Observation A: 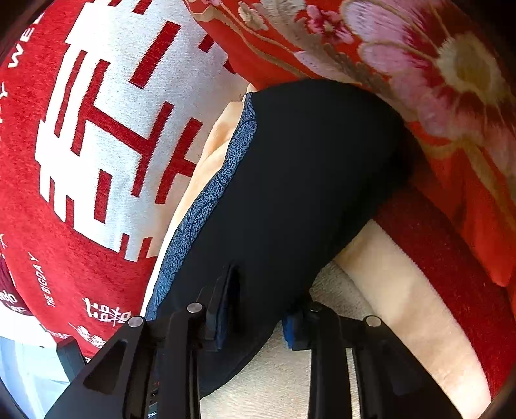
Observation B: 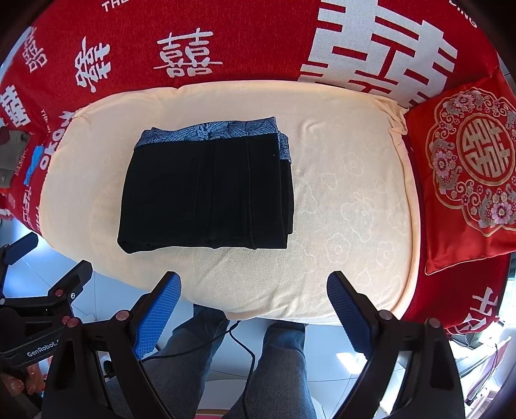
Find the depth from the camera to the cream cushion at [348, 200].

32.1 cm or so.

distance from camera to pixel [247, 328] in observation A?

9.5 cm.

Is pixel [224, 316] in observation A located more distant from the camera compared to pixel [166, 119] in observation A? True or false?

False.

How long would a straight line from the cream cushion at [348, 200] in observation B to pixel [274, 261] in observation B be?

Best guess: 16.9 cm.

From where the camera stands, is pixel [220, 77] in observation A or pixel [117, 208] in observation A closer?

Closer: pixel [220, 77] in observation A

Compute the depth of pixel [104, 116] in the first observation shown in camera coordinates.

Its depth is about 14.9 cm.

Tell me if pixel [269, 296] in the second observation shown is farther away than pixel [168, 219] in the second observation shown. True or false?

True.

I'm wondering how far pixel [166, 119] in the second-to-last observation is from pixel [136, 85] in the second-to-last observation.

Straight line: 5.3 cm.

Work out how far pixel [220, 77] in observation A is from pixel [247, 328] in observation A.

Looks like 22.5 cm.

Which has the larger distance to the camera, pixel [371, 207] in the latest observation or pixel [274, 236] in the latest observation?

Pixel [371, 207] in the latest observation, by depth.

